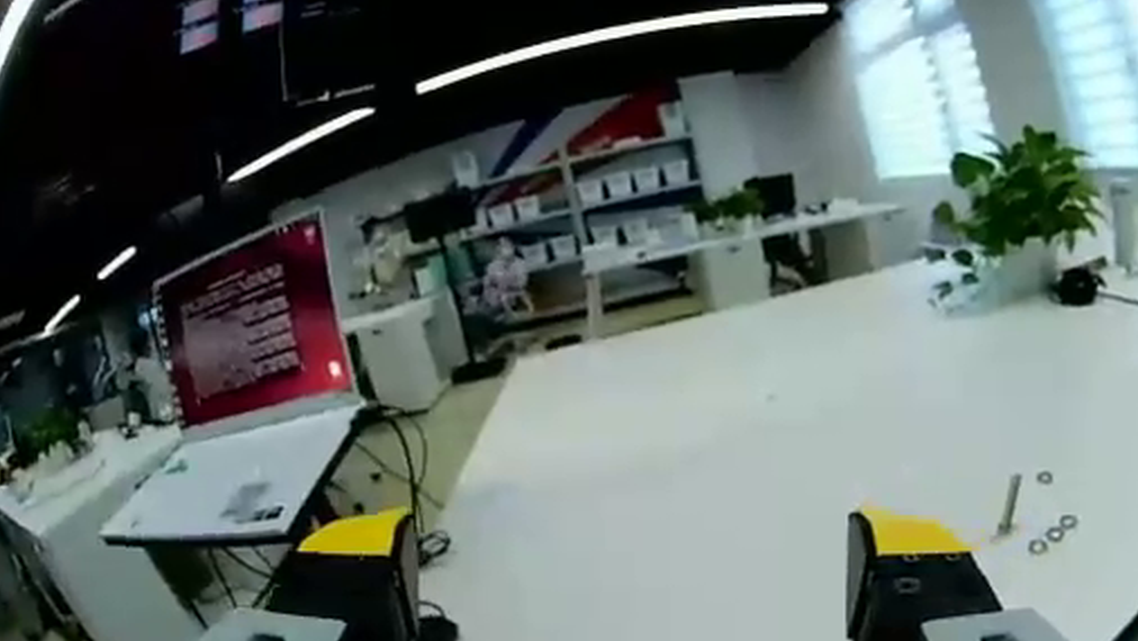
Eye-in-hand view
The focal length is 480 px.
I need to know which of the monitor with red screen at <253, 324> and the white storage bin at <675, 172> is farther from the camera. the white storage bin
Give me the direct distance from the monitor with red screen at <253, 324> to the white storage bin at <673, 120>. 597.0cm
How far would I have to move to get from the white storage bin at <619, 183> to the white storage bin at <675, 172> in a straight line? 73.5cm
